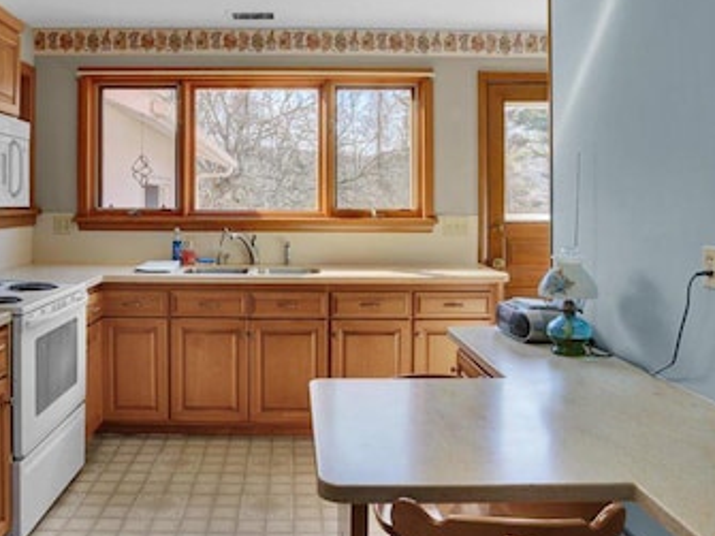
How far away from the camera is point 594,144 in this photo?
245 centimetres

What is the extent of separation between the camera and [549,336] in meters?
2.35

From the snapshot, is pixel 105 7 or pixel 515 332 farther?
pixel 105 7

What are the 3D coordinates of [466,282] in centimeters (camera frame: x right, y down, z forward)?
(57, 7, 366)

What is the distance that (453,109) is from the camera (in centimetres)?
409

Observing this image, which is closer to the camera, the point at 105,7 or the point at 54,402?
the point at 54,402

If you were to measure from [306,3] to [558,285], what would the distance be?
6.53 ft

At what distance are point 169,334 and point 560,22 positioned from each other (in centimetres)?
241

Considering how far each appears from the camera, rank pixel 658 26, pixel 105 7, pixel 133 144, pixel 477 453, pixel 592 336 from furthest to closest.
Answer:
1. pixel 133 144
2. pixel 105 7
3. pixel 592 336
4. pixel 658 26
5. pixel 477 453

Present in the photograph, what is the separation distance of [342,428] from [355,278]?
81.1 inches

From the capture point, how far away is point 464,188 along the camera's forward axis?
415 cm

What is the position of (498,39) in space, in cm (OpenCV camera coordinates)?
(84, -139, 404)

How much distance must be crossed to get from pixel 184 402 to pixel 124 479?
575 millimetres

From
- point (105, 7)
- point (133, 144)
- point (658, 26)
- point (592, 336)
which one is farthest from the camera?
point (133, 144)

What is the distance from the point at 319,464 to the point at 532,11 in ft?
10.0

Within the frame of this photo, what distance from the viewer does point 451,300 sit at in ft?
12.0

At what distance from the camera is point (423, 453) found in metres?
1.43

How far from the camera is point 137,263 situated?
4.00m

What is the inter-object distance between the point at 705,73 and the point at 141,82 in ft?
10.2

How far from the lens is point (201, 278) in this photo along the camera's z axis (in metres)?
3.50

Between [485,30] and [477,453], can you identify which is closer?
[477,453]

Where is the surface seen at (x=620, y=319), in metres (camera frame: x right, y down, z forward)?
(0.85, 0.16, 2.31)

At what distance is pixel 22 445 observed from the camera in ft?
7.85
